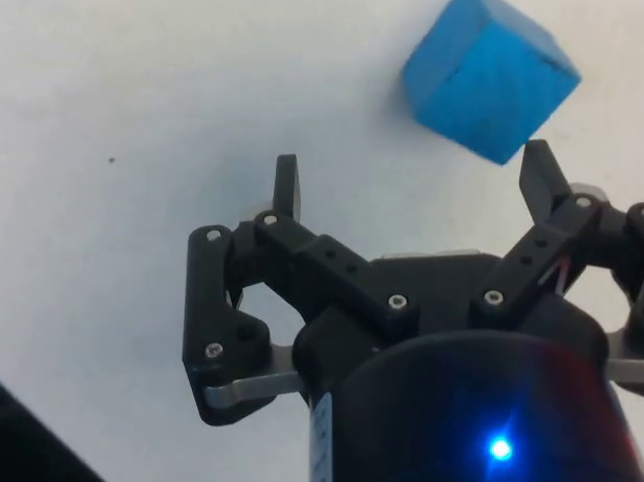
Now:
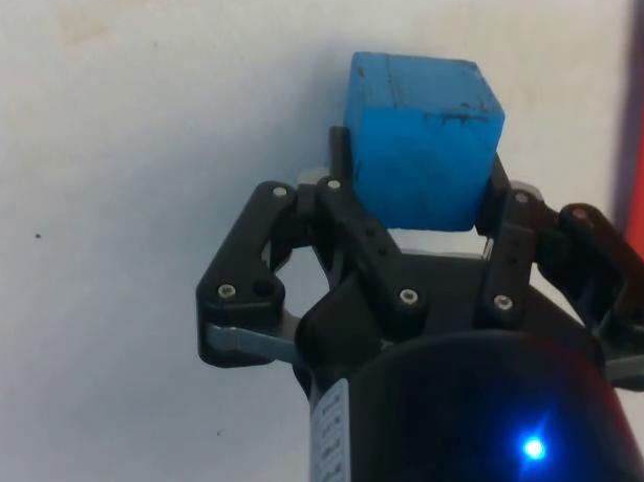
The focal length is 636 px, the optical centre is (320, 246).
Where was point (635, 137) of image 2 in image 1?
out of view
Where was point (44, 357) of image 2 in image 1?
[107, 284]
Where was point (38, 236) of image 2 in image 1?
[111, 160]
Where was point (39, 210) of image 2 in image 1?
[114, 134]
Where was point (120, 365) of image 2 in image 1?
[180, 296]
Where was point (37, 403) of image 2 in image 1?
[96, 329]
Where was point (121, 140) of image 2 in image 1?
[202, 67]
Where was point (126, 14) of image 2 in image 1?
out of view
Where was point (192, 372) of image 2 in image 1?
[250, 308]
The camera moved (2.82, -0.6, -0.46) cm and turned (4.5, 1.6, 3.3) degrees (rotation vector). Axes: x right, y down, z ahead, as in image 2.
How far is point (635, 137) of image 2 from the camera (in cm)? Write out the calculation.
Match in image 1: out of view, so can't triangulate
Depth by eye ≈ 33.1 cm
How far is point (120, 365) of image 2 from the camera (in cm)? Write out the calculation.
Match in image 1: (180, 296)
Lens distortion: small
With the camera's turn undone = (180, 296) rotated by (-4.5, -1.6, -3.3) degrees = (164, 356)
Disparity in x = 164 - 120 = 44 px
Pixels from centre = 164 - 320 = -156 px
Depth = (focal length · move right - pixels from centre · move ahead) / disparity = (636 · 2.82 - (-156) · (-0.46)) / 44 = (1793.52 - 71.76) / 44 = 1721.76 / 44 = 39.1 cm
